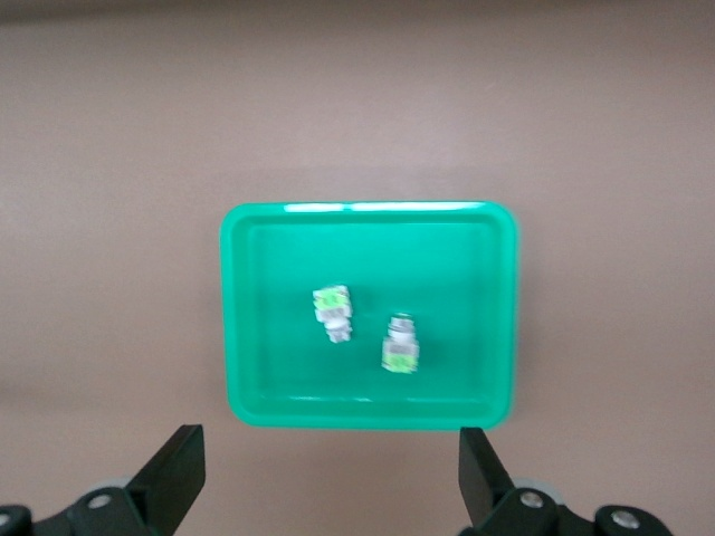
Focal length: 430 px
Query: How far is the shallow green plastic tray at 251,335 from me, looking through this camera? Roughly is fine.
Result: The shallow green plastic tray at 251,335 sits about 0.52 meters away.
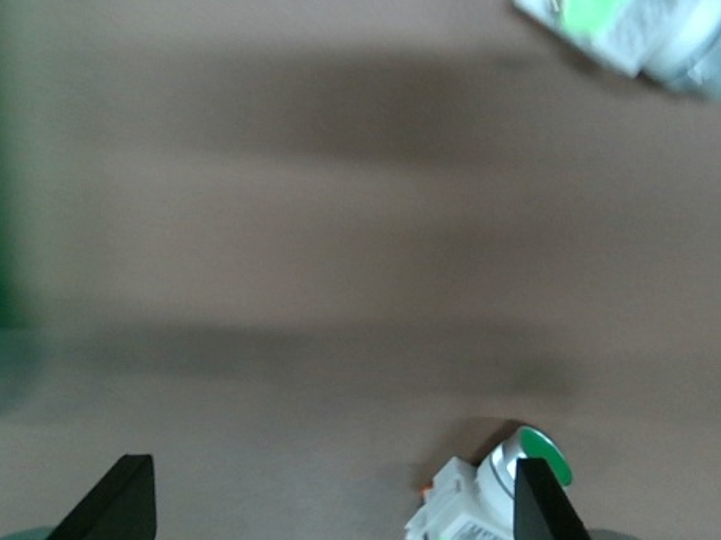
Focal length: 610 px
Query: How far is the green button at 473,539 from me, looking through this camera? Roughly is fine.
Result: The green button at 473,539 sits about 0.22 meters away.
